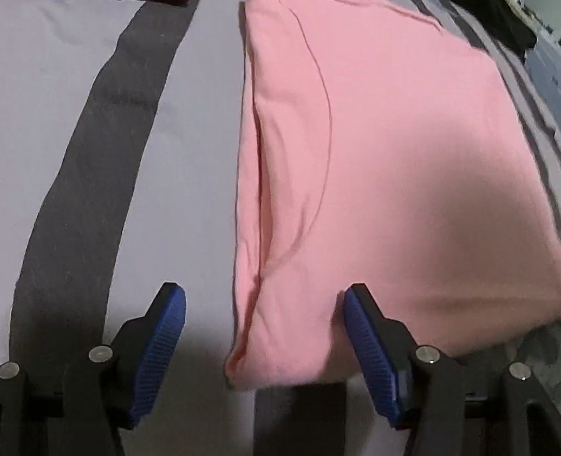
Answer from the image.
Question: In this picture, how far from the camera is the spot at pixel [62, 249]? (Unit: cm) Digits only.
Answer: 12

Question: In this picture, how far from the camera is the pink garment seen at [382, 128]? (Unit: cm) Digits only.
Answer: 18

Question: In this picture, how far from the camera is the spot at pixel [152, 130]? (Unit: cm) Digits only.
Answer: 15

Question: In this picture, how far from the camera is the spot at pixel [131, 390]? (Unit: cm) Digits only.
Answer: 6

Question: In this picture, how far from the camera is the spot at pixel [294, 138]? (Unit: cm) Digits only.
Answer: 15

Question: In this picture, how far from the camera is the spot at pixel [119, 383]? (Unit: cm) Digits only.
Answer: 7

